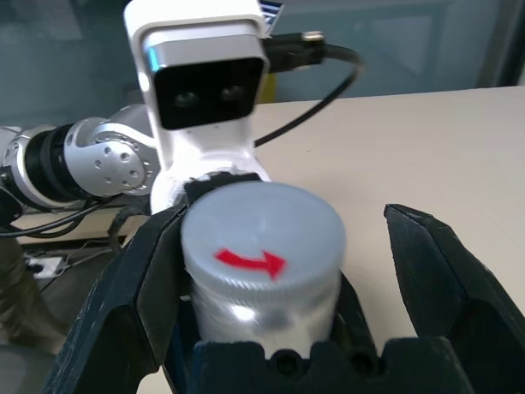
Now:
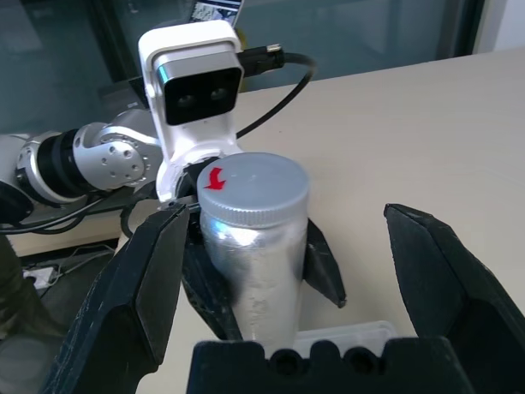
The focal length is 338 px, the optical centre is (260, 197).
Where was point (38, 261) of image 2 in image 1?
[49, 249]
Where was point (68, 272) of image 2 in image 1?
[75, 265]
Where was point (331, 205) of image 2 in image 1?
[356, 239]
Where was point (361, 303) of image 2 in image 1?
hidden
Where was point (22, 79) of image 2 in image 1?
[54, 68]
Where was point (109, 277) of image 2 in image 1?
on the gripper
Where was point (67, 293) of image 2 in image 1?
[71, 286]
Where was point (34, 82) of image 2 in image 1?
[65, 72]
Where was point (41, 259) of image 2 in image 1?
[51, 248]
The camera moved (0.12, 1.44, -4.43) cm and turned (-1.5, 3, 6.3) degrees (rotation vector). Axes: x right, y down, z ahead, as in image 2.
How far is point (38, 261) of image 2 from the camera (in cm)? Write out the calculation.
Same point in image 1: (49, 249)
Lens distortion: small
With the camera's turn undone = (49, 249) rotated by (1.5, -3, -6.3) degrees = (31, 266)
Disparity in x = 31 - 38 = -7 px, too small to triangulate
Estimated depth ≈ 130.8 cm
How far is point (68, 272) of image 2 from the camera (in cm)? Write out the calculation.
Same point in image 1: (75, 265)
Lens distortion: small
With the camera's turn undone = (75, 265) rotated by (1.5, -3, -6.3) degrees = (61, 279)
Disparity in x = 61 - 68 = -7 px, too small to triangulate
Estimated depth ≈ 128.8 cm
